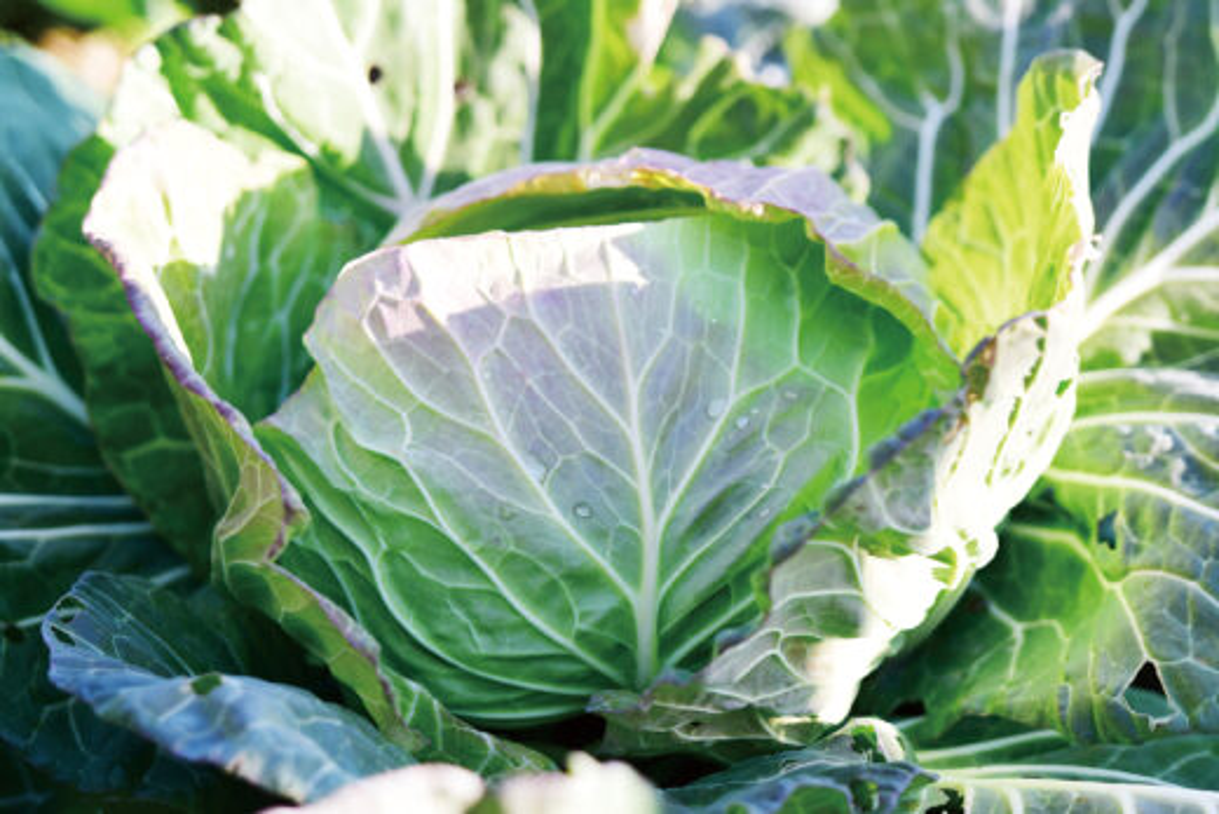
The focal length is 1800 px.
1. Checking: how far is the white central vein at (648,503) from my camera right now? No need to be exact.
49 cm
